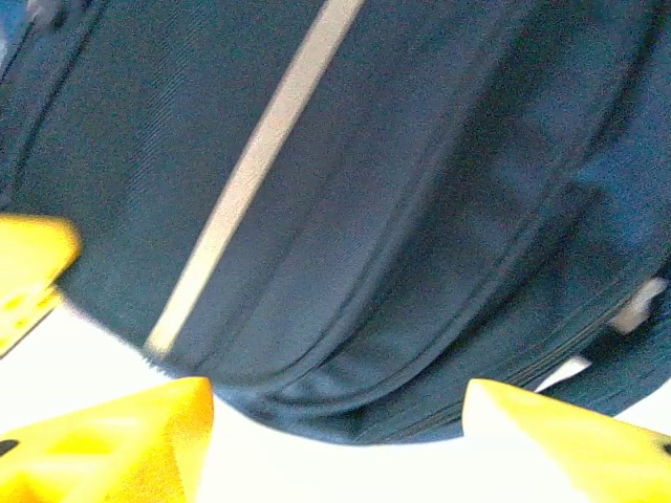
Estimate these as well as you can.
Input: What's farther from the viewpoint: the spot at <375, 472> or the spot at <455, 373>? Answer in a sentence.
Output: Between the spot at <375, 472> and the spot at <455, 373>, the greater distance from the camera belongs to the spot at <375, 472>.
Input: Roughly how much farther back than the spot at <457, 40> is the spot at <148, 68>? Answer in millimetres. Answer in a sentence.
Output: The camera's distance to the spot at <148, 68> is greater than its distance to the spot at <457, 40> by 47 mm.
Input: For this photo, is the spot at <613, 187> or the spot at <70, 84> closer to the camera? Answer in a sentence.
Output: Comparing the spot at <613, 187> with the spot at <70, 84>, the nearer to the camera is the spot at <613, 187>.
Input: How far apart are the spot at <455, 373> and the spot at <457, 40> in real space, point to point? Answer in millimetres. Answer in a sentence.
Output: The spot at <457, 40> lies at a distance from the spot at <455, 373> of about 125 mm.
